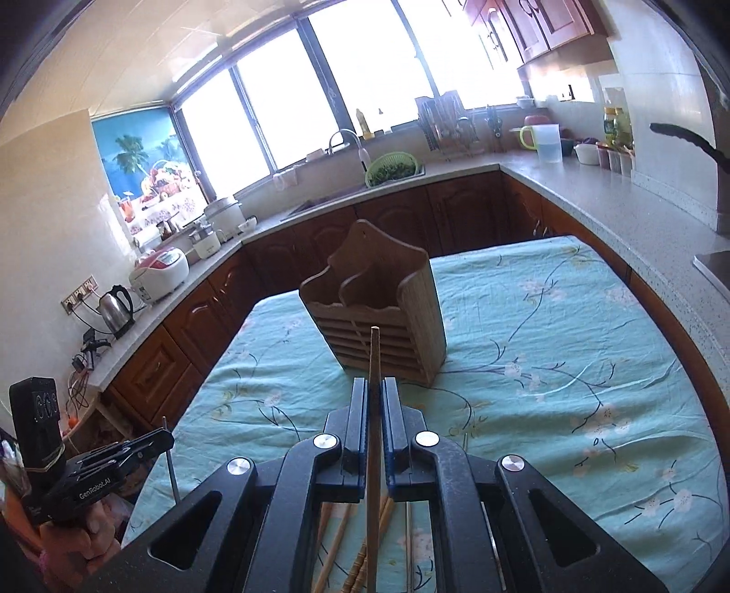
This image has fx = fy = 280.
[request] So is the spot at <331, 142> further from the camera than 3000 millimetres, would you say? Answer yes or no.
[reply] No.
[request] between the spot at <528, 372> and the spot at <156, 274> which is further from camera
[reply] The spot at <156, 274>.
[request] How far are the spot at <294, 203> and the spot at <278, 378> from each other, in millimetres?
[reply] ~1705 millimetres.
